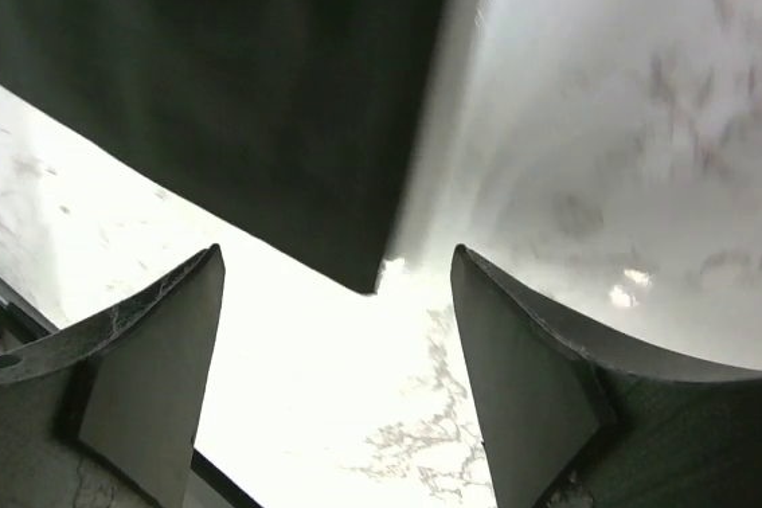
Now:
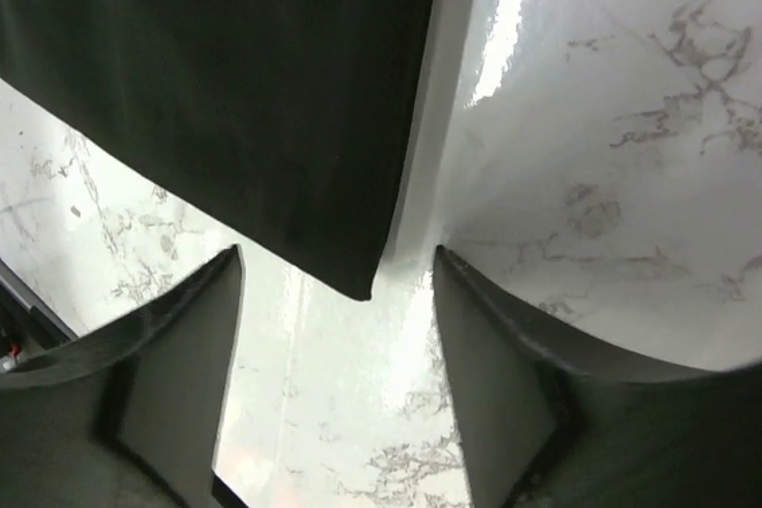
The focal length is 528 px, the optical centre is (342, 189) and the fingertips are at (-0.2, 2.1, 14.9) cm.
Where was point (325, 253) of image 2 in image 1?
[333, 251]
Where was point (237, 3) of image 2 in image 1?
[253, 25]
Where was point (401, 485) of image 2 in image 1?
[395, 459]
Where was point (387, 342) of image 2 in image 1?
[388, 330]
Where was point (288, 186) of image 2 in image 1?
[299, 191]
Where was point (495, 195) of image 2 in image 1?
[493, 203]
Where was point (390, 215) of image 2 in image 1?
[392, 219]
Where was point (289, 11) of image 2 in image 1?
[306, 35]
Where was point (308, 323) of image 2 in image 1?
[311, 313]
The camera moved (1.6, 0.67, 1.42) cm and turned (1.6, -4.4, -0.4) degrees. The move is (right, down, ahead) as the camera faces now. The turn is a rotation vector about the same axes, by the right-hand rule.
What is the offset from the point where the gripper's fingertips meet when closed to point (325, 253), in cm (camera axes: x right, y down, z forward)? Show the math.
In image 1: (333, 251)
Lens distortion: small
Without the rotation = (333, 251) rotated by (-1.6, 4.4, 0.4) degrees = (373, 266)
Shift in x = 373 - 325 = 48 px
Pixels from centre = 373 - 342 = 31 px
Depth = (focal length * move right - pixels from centre * move ahead) / shift = (528 * 1.6 - 31 * 1.42) / 48 = (844.8 - 44.02) / 48 = 800.78 / 48 = 16.7 cm
Right of the camera = (x - centre x) * depth / focal length = (325 - 342) * 16.7 / 528 = -0.5 cm
Down from the camera = (y - centre y) * depth / focal length = (253 - 189) * 16.7 / 528 = 2.0 cm
Offset = (right, down, depth) - fingertips = (-0.5, 2.0, 16.7) - (-0.2, 2.1, 14.9) = (-0.3, -0.1, 1.8) cm
Between the fingers? maybe
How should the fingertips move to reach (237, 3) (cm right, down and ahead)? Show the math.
In image 1: (253, 25)
Lens distortion: small
Without the rotation = (253, 25) rotated by (-1.6, 4.4, 0.4) degrees = (296, 42)
Shift in x = 296 - 237 = 59 px
Pixels from centre = 296 - 342 = -46 px
Depth = (focal length * move right - pixels from centre * move ahead) / shift = (528 * 1.6 - (-46) * 1.42) / 59 = (844.8 - (-65.32)) / 59 = 910.12 / 59 = 15.4 cm
Right of the camera = (x - centre x) * depth / focal length = (237 - 342) * 15.4 / 528 = -3.1 cm
Down from the camera = (y - centre y) * depth / focal length = (3 - 189) * 15.4 / 528 = -5.4 cm
Offset = (right, down, depth) - fingertips = (-3.1, -5.4, 15.4) - (-0.2, 2.1, 14.9) = (-2.9, -7.5, 0.5) cm
Between the fingers? no
